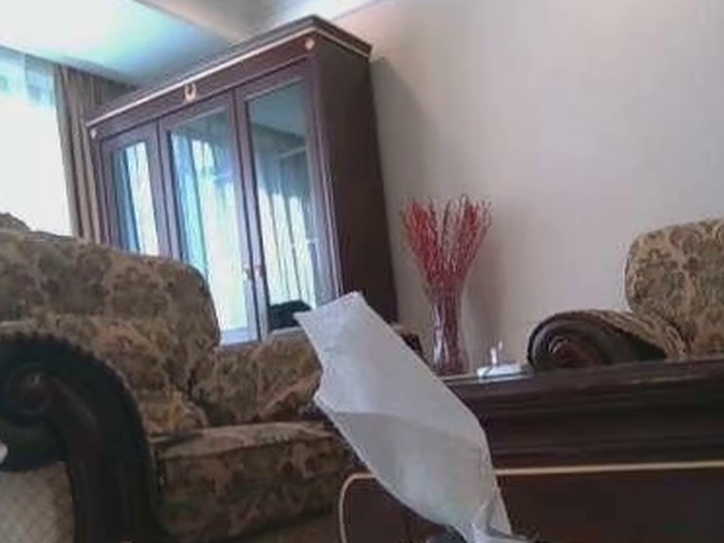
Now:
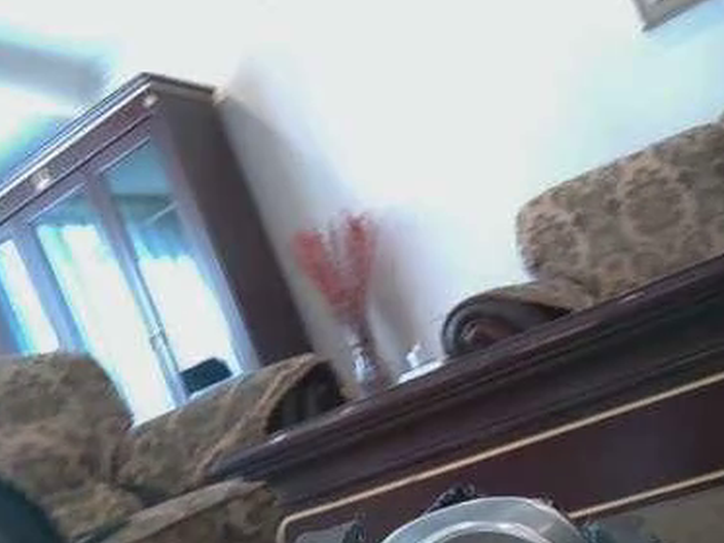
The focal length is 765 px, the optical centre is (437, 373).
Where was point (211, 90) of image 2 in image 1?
[369, 47]
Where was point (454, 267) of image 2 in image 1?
[559, 274]
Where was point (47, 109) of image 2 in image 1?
[214, 28]
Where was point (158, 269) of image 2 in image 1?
[273, 204]
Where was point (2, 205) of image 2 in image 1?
[149, 107]
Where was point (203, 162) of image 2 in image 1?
[343, 114]
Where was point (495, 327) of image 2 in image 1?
[583, 348]
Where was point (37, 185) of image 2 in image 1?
[186, 97]
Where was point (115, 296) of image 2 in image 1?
[228, 220]
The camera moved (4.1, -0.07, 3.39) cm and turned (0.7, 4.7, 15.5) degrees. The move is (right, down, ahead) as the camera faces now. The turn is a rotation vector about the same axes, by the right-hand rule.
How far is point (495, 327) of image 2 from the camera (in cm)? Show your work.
In image 1: (583, 348)
Lens distortion: small
Without the rotation = (583, 348) rotated by (-0.7, -4.7, -15.5) degrees = (509, 328)
Disparity in x = 509 - 495 = 14 px
Pixels from centre = 509 - 437 = 72 px
Depth = (focal length * move right - pixels from centre * move ahead) / disparity = (765 * 4.1 - 72 * 3.39) / 14 = (3136.5 - 244.08) / 14 = 2892.42 / 14 = 206.6 cm
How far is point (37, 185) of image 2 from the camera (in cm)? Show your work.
In image 1: (186, 97)
Lens distortion: small
Without the rotation = (186, 97) rotated by (-0.7, -4.7, -15.5) degrees = (50, 186)
Disparity in x = 50 - 37 = 13 px
Pixels from centre = 50 - 437 = -387 px
Depth = (focal length * move right - pixels from centre * move ahead) / disparity = (765 * 4.1 - (-387) * 3.39) / 13 = (3136.5 - (-1311.93)) / 13 = 4448.43 / 13 = 342.2 cm
